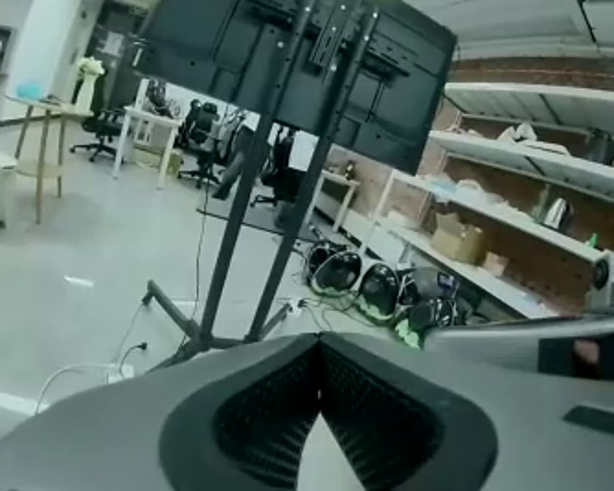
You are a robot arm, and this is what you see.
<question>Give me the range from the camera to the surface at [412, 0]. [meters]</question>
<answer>Looks like 1.86 meters.</answer>
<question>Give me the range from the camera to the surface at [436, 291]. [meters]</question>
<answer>Looks like 1.43 meters.</answer>
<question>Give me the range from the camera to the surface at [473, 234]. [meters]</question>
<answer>Looks like 1.38 meters.</answer>
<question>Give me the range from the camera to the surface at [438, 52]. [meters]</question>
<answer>Looks like 0.77 meters.</answer>
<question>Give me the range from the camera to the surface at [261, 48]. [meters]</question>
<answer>Looks like 0.63 meters.</answer>
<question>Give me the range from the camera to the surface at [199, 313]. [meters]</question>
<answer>Looks like 1.14 meters.</answer>
